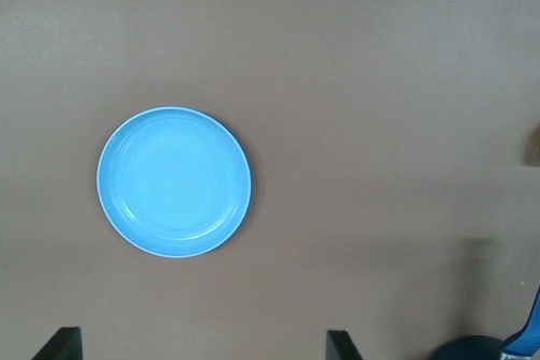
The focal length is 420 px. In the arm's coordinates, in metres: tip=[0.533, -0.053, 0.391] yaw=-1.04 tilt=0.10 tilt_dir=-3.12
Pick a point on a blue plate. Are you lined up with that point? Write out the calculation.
Blue plate: at (174, 179)
Going straight down, the gripper lands at: (238, 174)
Error right in the picture ~ -0.087 m
Error up in the picture ~ -0.007 m
Picture right, in the arm's axes = (cos(yaw), sin(yaw)) = (cos(-1.04), sin(-1.04)) = (0.506, -0.862)
Picture up, in the arm's axes = (-sin(yaw), cos(yaw)) = (0.862, 0.506)
Move = error right * picture right + error up * picture up = -0.087 * (0.506, -0.862) + (-0.007) * (0.862, 0.506) = (-0.050, 0.071) m
Target = tip + move = (0.533, -0.053) + (-0.050, 0.071) = (0.483, 0.018) m
Distance to move = sqrt((-0.050)**2 + 0.071**2) = 0.087 m
Lined up (within 0.02 m)? 0.087 >= 0.02, so no
